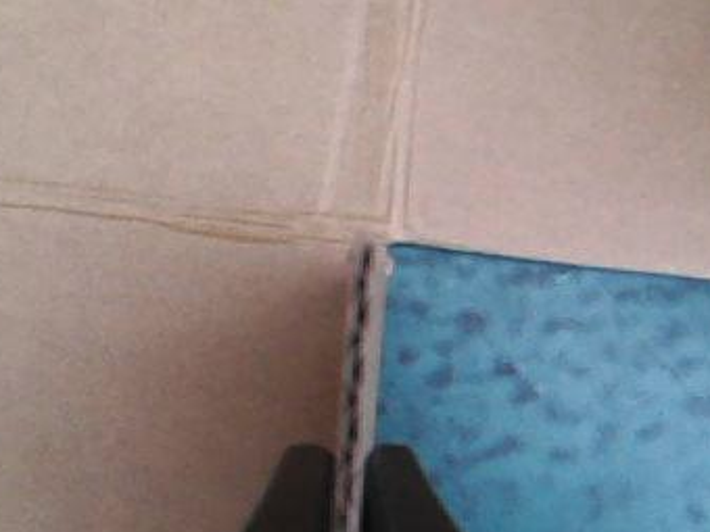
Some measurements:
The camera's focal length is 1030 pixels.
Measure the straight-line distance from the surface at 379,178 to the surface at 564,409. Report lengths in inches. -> 1.9 in
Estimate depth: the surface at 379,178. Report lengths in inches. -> 6.6 in
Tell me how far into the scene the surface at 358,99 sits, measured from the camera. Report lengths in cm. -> 16.9 cm
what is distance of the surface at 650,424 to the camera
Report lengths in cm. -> 17.1 cm
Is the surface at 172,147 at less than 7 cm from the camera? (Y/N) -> N
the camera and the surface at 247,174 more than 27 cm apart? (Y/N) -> N
